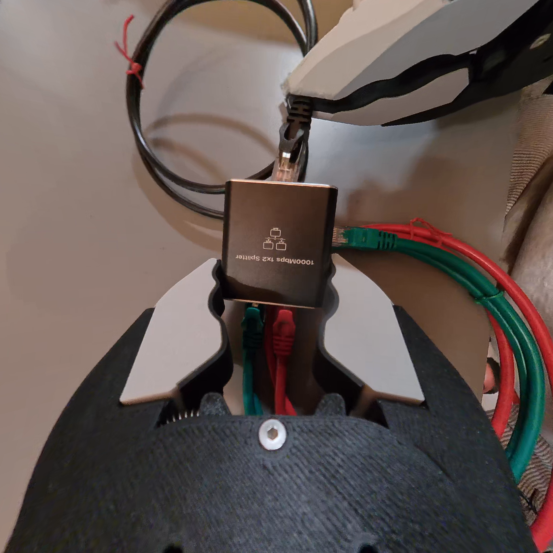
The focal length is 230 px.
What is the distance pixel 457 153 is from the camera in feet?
0.58

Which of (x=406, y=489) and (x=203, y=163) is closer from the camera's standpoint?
(x=406, y=489)

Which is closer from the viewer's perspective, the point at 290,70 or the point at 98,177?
the point at 98,177

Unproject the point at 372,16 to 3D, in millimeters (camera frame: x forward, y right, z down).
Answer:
(81, 34, -91)

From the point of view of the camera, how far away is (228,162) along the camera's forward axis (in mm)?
178

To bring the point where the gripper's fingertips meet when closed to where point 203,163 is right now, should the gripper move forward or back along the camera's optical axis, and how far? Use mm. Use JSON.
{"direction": "forward", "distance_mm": 33}

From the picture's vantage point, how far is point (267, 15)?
21.2cm

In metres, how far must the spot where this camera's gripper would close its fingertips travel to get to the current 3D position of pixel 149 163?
0.12

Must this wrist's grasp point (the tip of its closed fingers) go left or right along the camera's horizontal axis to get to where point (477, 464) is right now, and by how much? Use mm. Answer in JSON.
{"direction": "right", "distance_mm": 44}

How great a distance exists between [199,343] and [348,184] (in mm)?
153

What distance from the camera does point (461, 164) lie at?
0.17 m

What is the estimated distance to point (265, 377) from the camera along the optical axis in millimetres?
142

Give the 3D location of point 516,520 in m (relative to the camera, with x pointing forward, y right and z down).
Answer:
(0.042, 0.043, 0.044)

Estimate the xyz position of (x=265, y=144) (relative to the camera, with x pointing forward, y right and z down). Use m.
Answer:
(0.181, -0.009, -0.103)

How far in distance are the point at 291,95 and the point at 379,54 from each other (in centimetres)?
3.8

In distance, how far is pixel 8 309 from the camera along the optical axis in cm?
15.3

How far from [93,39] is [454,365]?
1.269ft

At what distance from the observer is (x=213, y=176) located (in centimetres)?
17.5

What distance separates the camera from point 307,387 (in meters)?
0.14

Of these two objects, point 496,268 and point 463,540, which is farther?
point 496,268

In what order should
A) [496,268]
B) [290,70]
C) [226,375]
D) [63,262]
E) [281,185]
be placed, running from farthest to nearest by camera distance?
[290,70] → [63,262] → [496,268] → [281,185] → [226,375]

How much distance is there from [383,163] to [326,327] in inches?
6.06

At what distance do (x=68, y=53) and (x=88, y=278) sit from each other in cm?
21.0

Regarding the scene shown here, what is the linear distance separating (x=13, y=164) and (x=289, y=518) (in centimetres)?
27.8

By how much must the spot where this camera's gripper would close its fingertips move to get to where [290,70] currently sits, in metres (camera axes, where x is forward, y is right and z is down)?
(0.053, 0.013, -0.166)

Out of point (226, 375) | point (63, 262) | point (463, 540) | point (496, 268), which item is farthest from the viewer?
point (63, 262)

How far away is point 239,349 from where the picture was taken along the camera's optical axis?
5.76 inches
